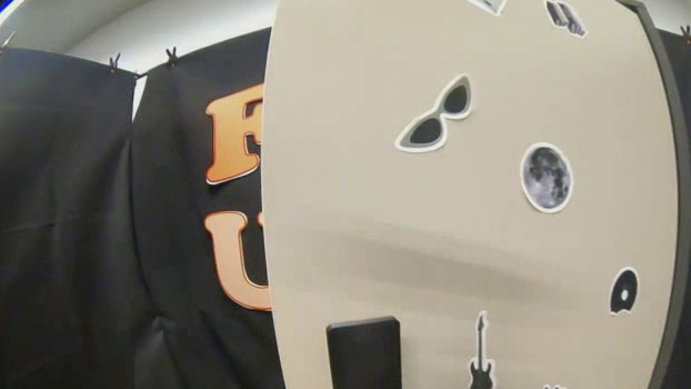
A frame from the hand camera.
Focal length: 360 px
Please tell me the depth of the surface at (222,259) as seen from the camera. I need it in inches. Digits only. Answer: 35
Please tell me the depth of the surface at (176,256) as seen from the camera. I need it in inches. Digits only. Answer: 37
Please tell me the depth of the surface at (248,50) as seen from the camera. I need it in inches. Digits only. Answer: 39
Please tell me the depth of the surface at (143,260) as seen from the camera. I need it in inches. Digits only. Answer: 37
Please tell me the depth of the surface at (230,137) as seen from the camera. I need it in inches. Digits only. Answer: 37
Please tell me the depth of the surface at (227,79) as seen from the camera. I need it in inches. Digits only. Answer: 39
